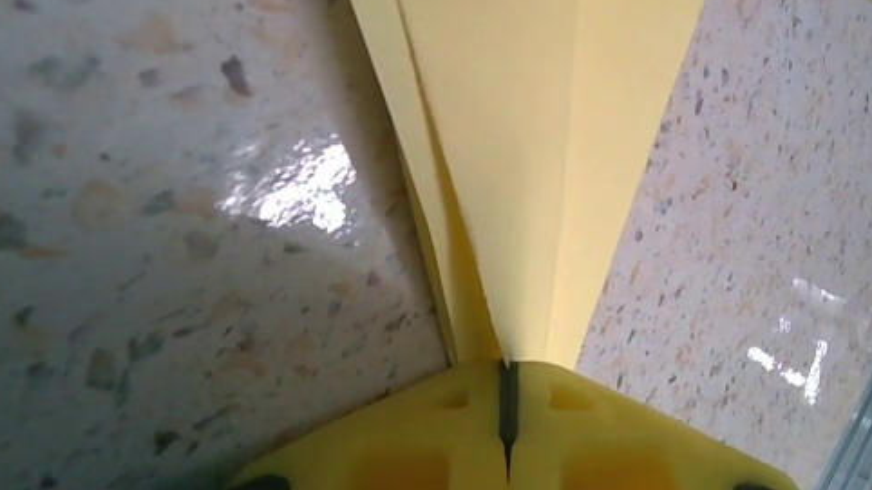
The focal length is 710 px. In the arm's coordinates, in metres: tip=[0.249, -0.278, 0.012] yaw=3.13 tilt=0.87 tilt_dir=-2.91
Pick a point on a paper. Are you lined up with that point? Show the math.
Paper: pixel (520, 125)
Where the gripper would land if lowered vertically: (489, 390)
Offset right in the picture ≈ 0.004 m
Offset up in the picture ≈ 0.037 m
Picture right, in the arm's axes = (cos(yaw), sin(yaw)) = (cos(3.13), sin(3.13)) = (-1.000, 0.012)
Picture up, in the arm's axes = (-sin(yaw), cos(yaw)) = (-0.012, -1.000)
Move = offset right × picture right + offset up × picture up = 0.004 × (-1.000, 0.012) + 0.037 × (-0.012, -1.000) = (-0.004, -0.037) m
New position = tip + move = (0.249, -0.278) + (-0.004, -0.037) = (0.245, -0.315) m
Length of the move = √((-0.004)² + (-0.037)²) = 0.037 m
Lined up (within 0.02 m)? 0.037 ≥ 0.02, so no
